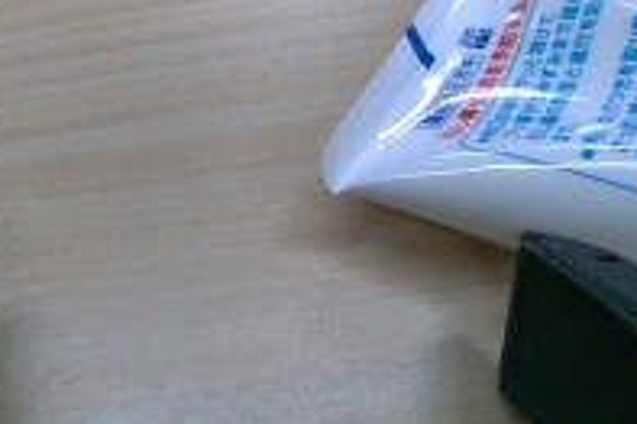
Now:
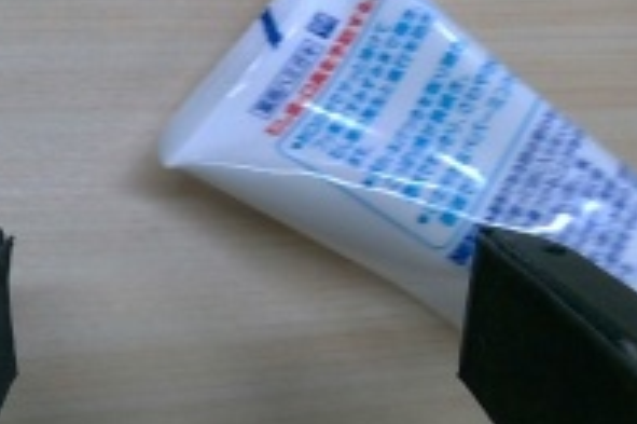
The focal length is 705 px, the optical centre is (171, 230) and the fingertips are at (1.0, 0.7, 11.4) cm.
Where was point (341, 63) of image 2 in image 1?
[509, 63]
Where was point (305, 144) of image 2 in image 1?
[493, 137]
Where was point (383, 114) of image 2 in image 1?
[578, 94]
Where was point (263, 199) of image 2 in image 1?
[455, 205]
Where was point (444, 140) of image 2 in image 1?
out of view
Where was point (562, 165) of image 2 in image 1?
out of view
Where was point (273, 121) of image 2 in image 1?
[447, 128]
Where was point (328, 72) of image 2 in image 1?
[497, 75]
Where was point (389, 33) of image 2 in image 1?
[557, 21]
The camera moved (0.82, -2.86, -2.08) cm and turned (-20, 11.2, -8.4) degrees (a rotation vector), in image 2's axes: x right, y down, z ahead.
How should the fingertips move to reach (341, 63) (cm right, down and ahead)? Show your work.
Same point in image 1: (509, 63)
Lens distortion: small
With the camera's turn undone = (509, 63) rotated by (20, -11.2, 8.4) degrees = (426, -158)
Shift in y = -158 - 63 = -221 px
Pixels from centre = -158 - 230 = -388 px
Depth = (focal length * move down - pixels from centre * move ahead) / shift = (705 * (-2.86) - (-388) * (-2.08)) / (-221) = (-2016.3 - 807.04) / (-221) = -2823.34 / (-221) = 12.8 cm
Right of the camera = (x - centre x) * depth / focal length = (341 - 171) * 12.8 / 705 = 3.1 cm
Down from the camera = (y - centre y) * depth / focal length = (63 - 230) * 12.8 / 705 = -3.0 cm
From the fingertips = (right, down, depth) - fingertips = (3.1, -3.0, 12.8) - (1.0, 0.7, 11.4) = (2.1, -3.7, 1.4) cm
Between the fingers? no
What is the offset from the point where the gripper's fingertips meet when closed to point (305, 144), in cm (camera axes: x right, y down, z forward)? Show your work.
Same point in image 1: (493, 137)
Lens distortion: small
With the camera's turn undone = (493, 137) rotated by (20, -11.2, 8.4) degrees = (389, -77)
Shift in y = -77 - 144 = -221 px
Pixels from centre = -77 - 230 = -307 px
Depth = (focal length * move down - pixels from centre * move ahead) / shift = (705 * (-2.86) - (-307) * (-2.08)) / (-221) = (-2016.3 - 638.56) / (-221) = -2654.86 / (-221) = 12.0 cm
Right of the camera = (x - centre x) * depth / focal length = (305 - 171) * 12.0 / 705 = 2.3 cm
Down from the camera = (y - centre y) * depth / focal length = (144 - 230) * 12.0 / 705 = -1.5 cm
From the fingertips = (right, down, depth) - fingertips = (2.3, -1.5, 12.0) - (1.0, 0.7, 11.4) = (1.3, -2.2, 0.6) cm
Between the fingers? no
